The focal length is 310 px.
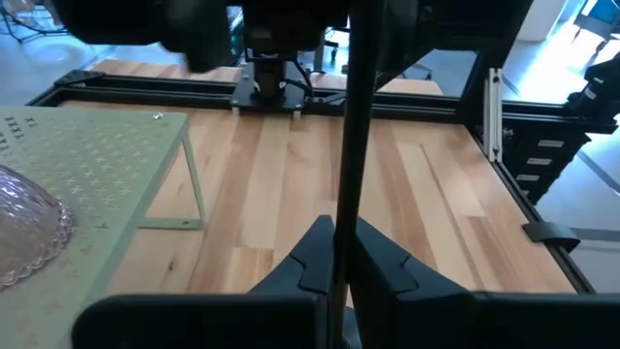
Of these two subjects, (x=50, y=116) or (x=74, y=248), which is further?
(x=50, y=116)

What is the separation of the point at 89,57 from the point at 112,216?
337.8 centimetres

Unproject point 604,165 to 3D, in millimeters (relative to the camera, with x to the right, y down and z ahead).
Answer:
(2003, -88, 2129)

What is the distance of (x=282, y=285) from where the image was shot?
2.40 inches

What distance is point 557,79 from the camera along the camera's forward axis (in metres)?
3.103

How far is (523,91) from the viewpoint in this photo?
110.58 inches

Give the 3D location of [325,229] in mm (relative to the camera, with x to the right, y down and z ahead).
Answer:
(4, 15, 93)

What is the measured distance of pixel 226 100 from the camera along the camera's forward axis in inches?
23.65

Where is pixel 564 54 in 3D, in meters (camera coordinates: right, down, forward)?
(2.997, -1.465, 3.686)

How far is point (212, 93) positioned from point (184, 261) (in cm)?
39.4

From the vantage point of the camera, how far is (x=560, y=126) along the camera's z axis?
0.604 meters

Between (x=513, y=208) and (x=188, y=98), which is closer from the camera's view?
(x=513, y=208)

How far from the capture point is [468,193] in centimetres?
45.7

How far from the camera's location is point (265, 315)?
0.116 feet

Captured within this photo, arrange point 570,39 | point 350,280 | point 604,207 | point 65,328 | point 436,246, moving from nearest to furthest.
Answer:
1. point 350,280
2. point 65,328
3. point 436,246
4. point 604,207
5. point 570,39

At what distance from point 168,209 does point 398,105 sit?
18.24 inches

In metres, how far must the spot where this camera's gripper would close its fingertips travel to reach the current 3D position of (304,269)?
0.043

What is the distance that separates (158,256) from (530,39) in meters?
4.851

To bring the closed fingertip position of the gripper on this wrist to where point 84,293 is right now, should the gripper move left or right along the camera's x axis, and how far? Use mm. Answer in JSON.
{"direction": "left", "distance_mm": 128}

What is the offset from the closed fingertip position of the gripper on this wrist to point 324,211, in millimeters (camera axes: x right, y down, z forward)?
(6, 25, 303)

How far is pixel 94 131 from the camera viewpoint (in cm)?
27.0

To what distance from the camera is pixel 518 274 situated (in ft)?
1.156

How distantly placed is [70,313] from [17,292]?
35mm

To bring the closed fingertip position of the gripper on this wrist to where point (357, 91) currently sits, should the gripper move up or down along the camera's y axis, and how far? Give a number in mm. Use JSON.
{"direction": "up", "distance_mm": 39}

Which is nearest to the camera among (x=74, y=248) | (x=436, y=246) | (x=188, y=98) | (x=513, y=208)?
(x=74, y=248)

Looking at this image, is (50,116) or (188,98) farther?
(188,98)

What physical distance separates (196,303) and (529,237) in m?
0.467
